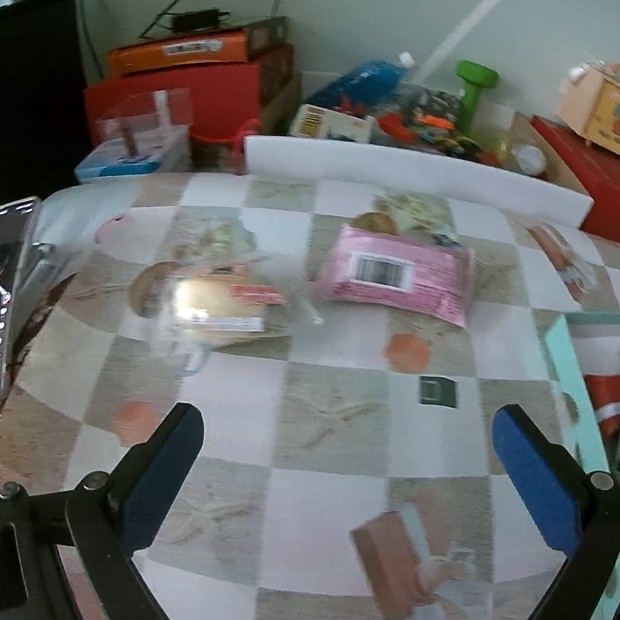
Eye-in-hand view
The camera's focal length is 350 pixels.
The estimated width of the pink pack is 47 millimetres.
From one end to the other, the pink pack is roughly 99 millimetres.
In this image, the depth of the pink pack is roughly 224 millimetres.
